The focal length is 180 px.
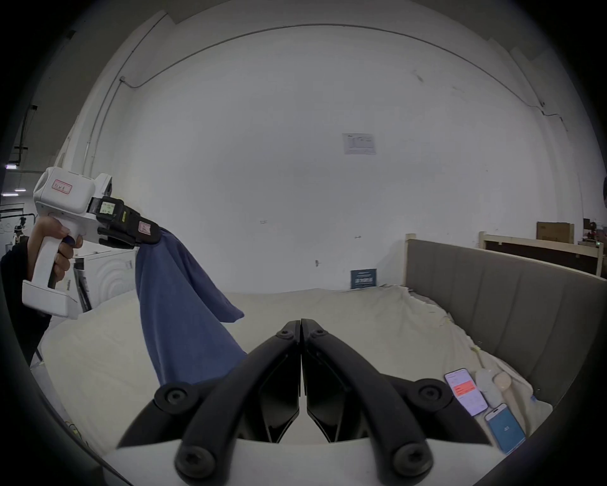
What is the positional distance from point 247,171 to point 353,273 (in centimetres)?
99.2

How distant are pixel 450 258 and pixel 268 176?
1123 millimetres

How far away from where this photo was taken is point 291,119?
1071 millimetres

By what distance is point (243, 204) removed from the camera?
115.1 cm

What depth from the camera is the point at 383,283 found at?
113.4 cm

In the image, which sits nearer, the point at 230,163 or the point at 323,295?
the point at 323,295

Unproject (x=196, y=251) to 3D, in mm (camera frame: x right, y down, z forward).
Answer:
(-816, 59, 1207)

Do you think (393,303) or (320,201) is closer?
(393,303)

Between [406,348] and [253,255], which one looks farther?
[253,255]

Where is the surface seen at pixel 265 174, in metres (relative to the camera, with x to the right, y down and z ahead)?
(-0.256, -0.461, 1.123)

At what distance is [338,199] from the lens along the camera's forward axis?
1108mm

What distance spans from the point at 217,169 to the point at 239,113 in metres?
0.49

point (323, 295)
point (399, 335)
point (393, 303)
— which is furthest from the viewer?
point (323, 295)

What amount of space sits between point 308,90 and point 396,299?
59.88 inches

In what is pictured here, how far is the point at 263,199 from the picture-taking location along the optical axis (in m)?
1.14

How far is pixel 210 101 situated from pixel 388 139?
4.878ft

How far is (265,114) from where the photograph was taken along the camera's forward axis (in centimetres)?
107.8

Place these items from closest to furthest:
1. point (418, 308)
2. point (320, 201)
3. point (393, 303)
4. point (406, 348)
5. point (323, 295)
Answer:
point (406, 348) < point (418, 308) < point (393, 303) < point (323, 295) < point (320, 201)

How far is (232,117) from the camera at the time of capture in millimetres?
1095

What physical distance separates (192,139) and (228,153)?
1.386ft

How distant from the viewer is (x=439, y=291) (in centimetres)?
63.3

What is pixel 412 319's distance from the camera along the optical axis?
60.8 cm

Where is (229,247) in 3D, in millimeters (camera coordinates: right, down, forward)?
(-521, 28, 1185)
